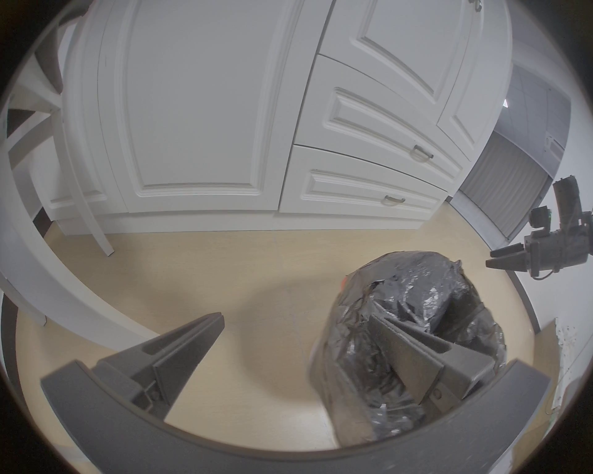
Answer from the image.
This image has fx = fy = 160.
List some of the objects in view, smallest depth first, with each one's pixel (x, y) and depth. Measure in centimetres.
white cabinet: [345, 111], 26.6 cm
white cabinet: [317, 181], 38.4 cm

